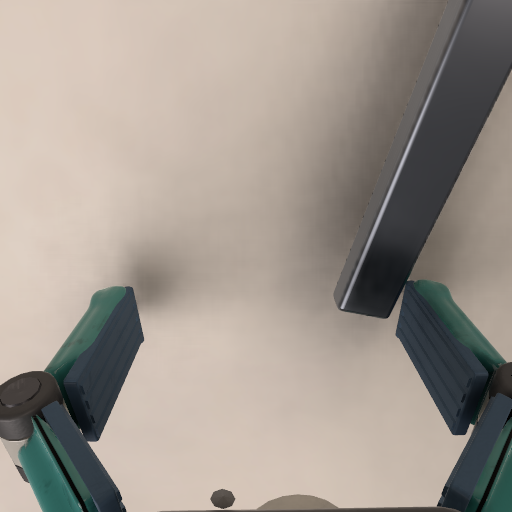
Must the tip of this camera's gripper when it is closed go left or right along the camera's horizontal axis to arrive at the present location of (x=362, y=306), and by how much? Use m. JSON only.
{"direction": "right", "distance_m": 0.029}

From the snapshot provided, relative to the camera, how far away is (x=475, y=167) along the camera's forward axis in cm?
12.3

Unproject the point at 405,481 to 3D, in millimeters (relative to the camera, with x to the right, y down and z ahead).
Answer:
(85, 128, 207)

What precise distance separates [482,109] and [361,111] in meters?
0.035

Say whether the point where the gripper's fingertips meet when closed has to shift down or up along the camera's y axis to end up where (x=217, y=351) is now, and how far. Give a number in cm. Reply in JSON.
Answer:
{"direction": "down", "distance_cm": 2.2}

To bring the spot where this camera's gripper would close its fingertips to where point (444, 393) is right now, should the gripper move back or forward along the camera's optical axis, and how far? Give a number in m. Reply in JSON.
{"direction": "back", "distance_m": 0.031}

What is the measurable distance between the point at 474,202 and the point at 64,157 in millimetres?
141

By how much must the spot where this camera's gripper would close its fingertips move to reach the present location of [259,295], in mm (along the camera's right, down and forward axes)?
(-3, -4, 12)

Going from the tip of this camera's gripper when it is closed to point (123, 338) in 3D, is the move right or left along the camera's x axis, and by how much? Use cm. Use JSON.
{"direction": "left", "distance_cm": 4.8}

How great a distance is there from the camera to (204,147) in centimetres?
11.9

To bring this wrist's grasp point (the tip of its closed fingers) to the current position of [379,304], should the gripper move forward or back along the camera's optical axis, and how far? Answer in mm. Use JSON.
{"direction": "back", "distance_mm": 20}

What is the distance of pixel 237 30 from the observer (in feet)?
0.340

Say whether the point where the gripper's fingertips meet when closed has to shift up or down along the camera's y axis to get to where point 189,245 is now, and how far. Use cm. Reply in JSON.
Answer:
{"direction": "up", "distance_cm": 2.4}

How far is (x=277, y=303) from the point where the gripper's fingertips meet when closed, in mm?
14

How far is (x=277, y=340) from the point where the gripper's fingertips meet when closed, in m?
0.029

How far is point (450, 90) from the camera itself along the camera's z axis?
0.086 metres

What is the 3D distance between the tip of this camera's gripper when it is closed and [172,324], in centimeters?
4.5

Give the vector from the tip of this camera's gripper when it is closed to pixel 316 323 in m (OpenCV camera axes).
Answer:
(0.021, 0.009, 0.019)

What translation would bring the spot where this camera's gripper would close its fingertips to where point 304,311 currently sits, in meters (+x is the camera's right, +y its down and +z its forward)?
(0.015, 0.003, 0.016)

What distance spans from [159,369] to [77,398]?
0.241 ft
